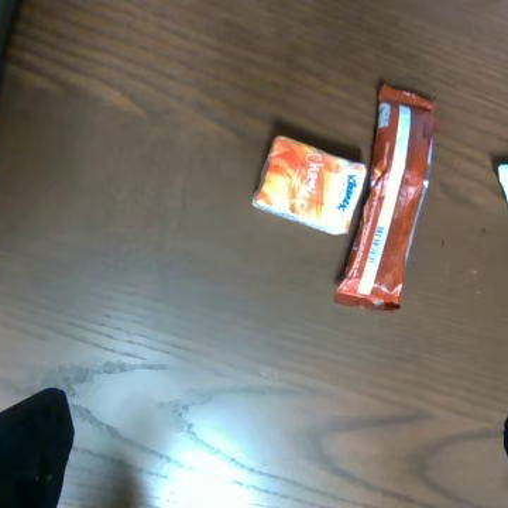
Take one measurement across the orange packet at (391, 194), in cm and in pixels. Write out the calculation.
Real size: about 17.1 cm
Opposite edges: (367, 306), (413, 94)
Size in the image = sqrt((413 - 367)^2 + (306 - 94)^2) = 217 px
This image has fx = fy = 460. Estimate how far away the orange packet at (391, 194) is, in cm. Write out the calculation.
Depth = focal length * real size / size in the image = 460 * 17.1 / 217 = 36.2 cm
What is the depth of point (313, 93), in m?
0.36
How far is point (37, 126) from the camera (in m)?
0.33
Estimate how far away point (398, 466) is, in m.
0.39
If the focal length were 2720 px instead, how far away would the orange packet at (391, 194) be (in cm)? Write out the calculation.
Depth = focal length * real size / size in the image = 2720 * 17.1 / 217 = 214.3 cm
